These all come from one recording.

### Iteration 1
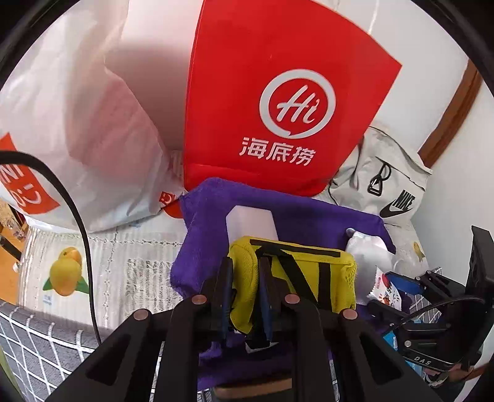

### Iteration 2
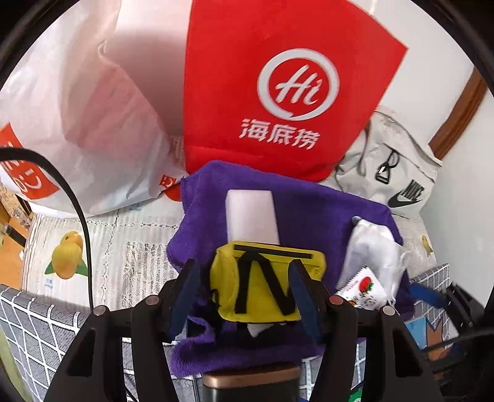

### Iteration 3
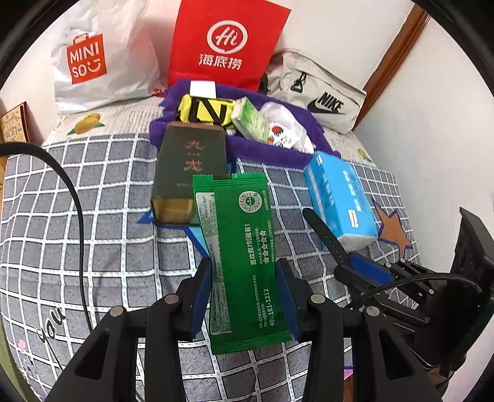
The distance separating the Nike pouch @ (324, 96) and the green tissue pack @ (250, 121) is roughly 29.7 cm.
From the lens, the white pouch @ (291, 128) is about 33.8 cm away.
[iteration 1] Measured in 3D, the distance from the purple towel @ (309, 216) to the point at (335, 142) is 11.7 cm.
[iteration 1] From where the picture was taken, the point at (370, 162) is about 27.1 cm away.
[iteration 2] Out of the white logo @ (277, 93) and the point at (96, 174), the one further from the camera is the white logo @ (277, 93).
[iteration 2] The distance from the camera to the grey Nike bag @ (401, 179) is 25.4 cm.
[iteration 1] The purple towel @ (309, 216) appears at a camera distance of 27.5 cm.
